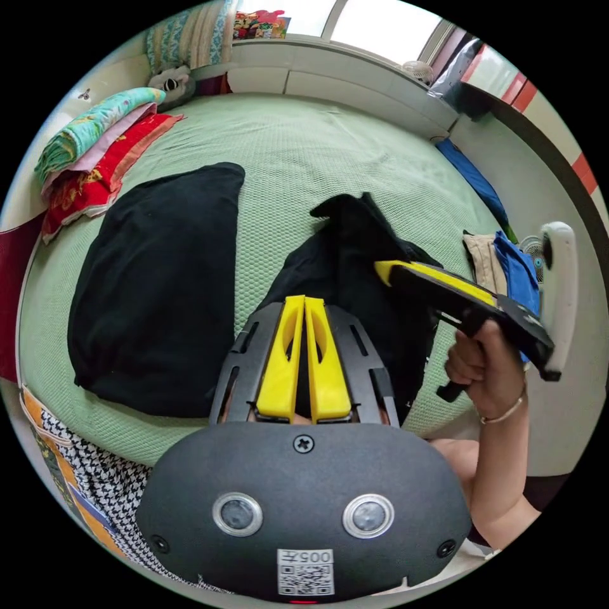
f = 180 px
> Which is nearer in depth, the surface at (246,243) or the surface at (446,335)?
the surface at (246,243)
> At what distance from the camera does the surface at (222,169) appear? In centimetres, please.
30.5 centimeters
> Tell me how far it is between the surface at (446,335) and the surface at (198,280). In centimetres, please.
53.1 centimeters
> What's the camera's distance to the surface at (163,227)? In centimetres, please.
24.2 centimeters
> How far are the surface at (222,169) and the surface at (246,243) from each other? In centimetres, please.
21.4 centimeters
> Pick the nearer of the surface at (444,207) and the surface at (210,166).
the surface at (210,166)
